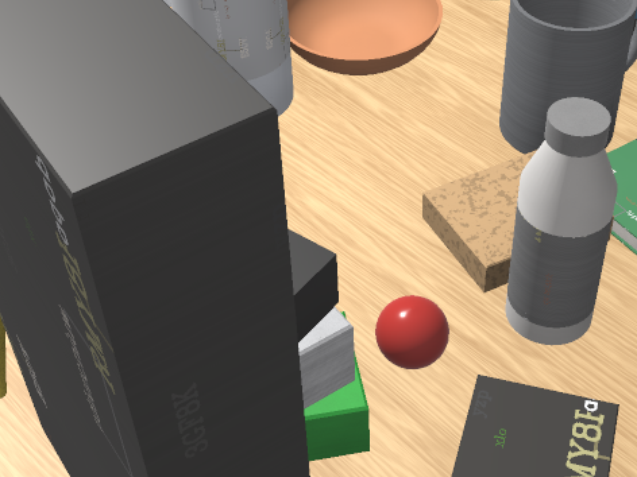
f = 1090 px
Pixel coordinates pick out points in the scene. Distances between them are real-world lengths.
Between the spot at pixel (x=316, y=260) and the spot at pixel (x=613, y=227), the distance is 0.244 m.
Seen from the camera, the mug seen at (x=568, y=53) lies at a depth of 0.650 m.
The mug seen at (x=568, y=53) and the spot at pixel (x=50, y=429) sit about 0.365 m from each other.
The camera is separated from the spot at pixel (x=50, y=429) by 0.539 m.
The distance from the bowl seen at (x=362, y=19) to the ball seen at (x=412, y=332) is 0.338 m.
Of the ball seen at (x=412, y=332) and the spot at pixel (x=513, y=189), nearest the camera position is the ball seen at (x=412, y=332).
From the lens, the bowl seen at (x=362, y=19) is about 0.830 m away.
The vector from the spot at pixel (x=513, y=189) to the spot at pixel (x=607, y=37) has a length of 0.106 m.
